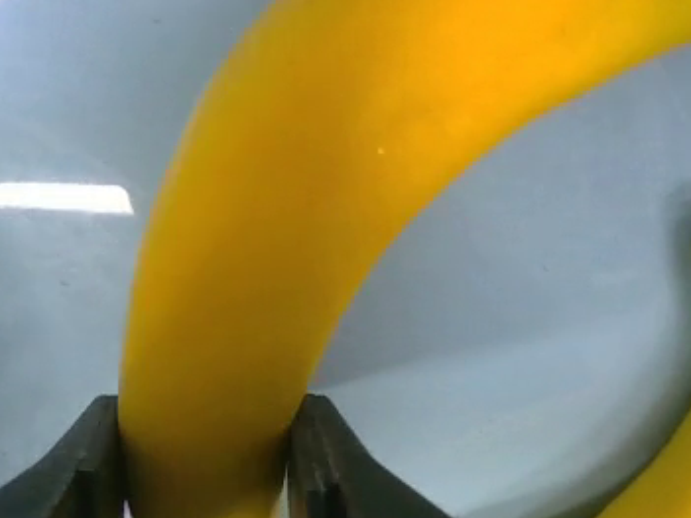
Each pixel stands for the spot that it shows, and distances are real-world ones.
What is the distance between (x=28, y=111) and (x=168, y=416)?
0.186 feet

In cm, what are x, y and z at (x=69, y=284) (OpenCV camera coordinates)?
(-5.2, 0.5, 14.2)

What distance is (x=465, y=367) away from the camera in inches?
6.07

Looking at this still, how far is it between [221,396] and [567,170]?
6.9cm

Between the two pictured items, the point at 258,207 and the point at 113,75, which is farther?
the point at 113,75

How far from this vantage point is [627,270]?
0.477 ft

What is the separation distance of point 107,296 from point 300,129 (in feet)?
0.221

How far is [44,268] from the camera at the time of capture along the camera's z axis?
0.140m

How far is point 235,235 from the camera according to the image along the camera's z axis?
0.326 ft

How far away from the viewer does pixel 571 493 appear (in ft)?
0.561

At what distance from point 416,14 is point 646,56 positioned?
0.034 m

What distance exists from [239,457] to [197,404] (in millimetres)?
14

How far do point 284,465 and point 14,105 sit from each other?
0.076m

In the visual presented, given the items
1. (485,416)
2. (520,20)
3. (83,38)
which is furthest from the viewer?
(485,416)

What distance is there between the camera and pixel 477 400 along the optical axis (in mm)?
158

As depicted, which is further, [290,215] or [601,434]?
[601,434]

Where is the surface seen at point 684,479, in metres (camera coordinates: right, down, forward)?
(0.063, 0.042, 0.151)

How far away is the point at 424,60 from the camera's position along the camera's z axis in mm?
92

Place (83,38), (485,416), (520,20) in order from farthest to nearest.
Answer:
(485,416), (83,38), (520,20)

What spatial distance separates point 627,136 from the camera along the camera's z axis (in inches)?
5.25

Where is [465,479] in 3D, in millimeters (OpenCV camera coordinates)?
(26, 48, 169)

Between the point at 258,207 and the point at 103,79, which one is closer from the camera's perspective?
the point at 258,207

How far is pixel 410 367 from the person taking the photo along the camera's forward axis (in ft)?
0.505
